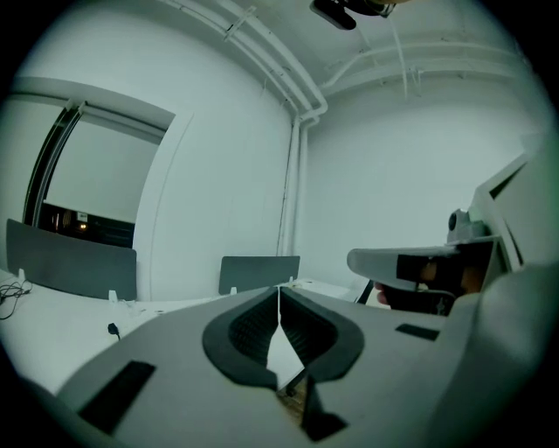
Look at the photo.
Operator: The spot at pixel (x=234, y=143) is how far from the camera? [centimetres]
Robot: 88.0 cm
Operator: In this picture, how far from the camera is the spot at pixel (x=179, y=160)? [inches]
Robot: 24.0 in
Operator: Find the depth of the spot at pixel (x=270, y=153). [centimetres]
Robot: 117.0 cm
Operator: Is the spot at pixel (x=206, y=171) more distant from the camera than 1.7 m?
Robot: no
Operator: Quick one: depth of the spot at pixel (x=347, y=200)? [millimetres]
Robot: 1273 mm
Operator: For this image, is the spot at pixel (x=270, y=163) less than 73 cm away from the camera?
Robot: no
